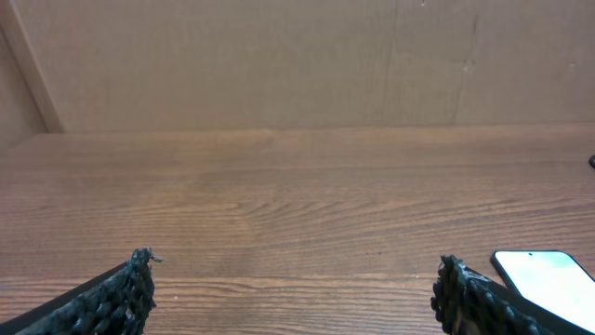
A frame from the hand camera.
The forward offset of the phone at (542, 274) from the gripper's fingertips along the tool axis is 14.4 centimetres.
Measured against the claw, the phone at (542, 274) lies right.
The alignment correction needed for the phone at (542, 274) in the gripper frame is 23.6 centimetres right and 14.6 centimetres down.
